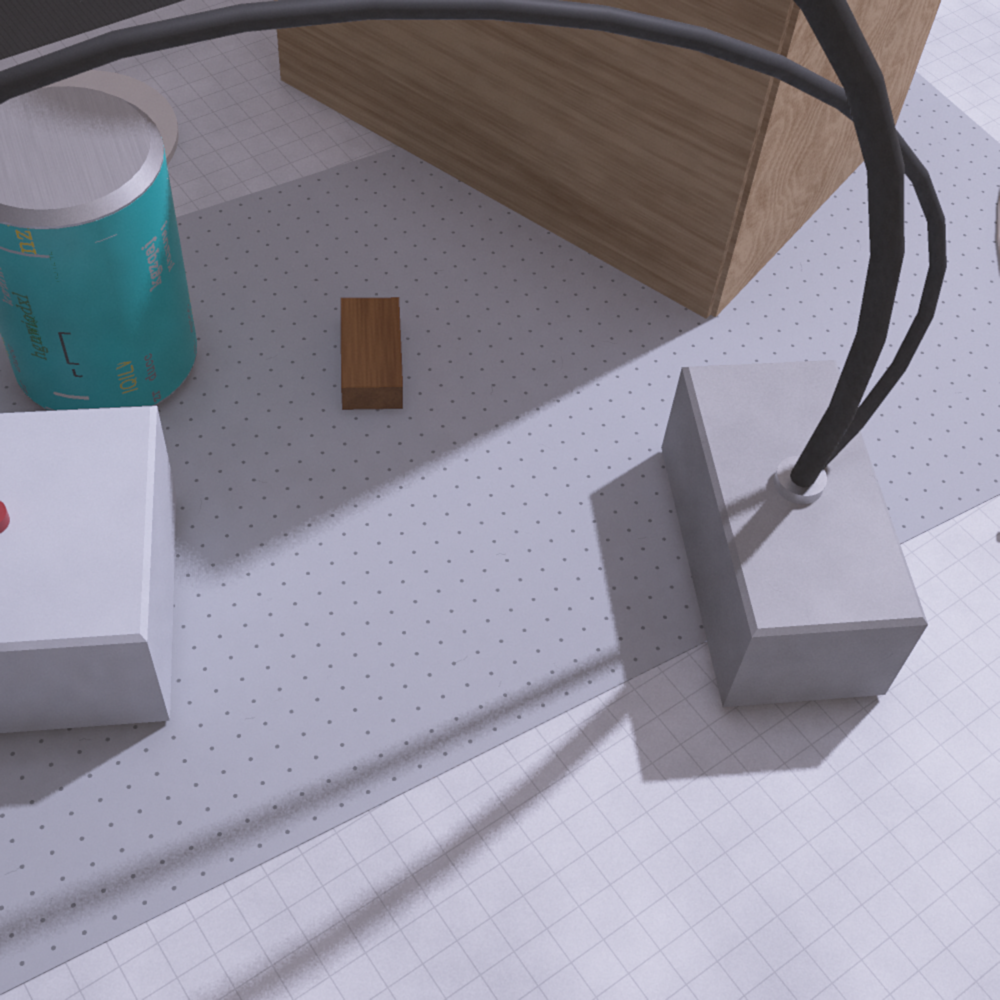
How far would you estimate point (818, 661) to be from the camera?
1.508 ft

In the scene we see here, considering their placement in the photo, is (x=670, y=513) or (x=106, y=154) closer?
(x=106, y=154)

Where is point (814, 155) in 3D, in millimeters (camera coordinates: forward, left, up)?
(588, -137, 150)

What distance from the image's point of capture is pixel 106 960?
0.417m

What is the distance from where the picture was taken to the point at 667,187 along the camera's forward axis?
0.560 meters

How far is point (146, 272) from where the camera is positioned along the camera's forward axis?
0.491m

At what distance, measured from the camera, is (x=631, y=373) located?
0.574 metres

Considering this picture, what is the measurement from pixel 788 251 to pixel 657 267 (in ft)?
0.237

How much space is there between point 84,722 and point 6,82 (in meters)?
0.247

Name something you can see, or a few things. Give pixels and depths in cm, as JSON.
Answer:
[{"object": "can", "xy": [90, 254], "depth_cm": 46.8}]

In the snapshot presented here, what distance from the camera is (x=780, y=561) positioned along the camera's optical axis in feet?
1.497

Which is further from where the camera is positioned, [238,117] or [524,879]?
[238,117]

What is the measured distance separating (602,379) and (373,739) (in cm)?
19.1

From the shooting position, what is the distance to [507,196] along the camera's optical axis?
62.5 cm

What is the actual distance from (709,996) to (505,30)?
1.250 ft

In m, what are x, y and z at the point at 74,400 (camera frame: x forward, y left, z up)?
(0.525, 0.165, 0.039)

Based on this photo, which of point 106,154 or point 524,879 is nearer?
point 524,879

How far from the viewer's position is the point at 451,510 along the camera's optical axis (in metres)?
0.525
